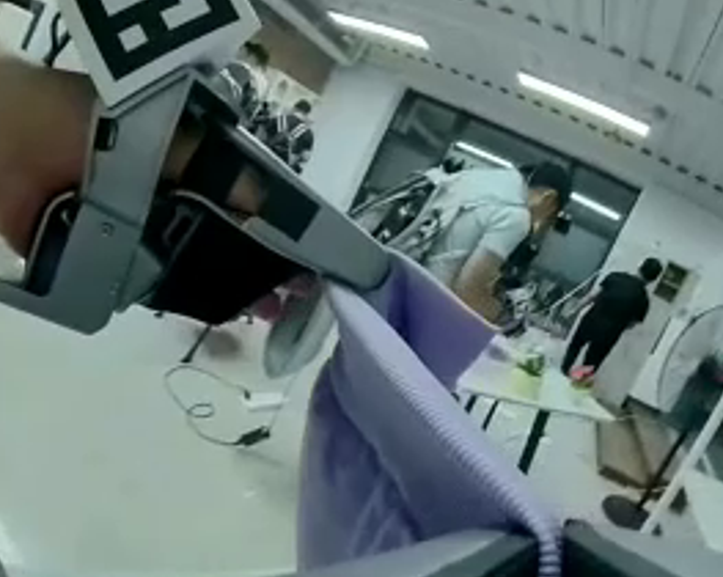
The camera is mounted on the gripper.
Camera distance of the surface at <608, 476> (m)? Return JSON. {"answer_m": 2.26}
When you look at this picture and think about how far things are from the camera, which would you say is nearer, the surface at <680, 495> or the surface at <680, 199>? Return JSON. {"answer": "surface at <680, 495>"}
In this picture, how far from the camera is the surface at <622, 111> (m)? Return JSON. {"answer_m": 2.63}
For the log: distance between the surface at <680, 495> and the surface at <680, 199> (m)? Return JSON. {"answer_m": 3.23}
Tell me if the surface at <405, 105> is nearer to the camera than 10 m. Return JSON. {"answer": true}
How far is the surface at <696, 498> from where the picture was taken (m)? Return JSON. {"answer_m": 0.99}
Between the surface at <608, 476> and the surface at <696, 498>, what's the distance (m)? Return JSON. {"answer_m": 1.47}
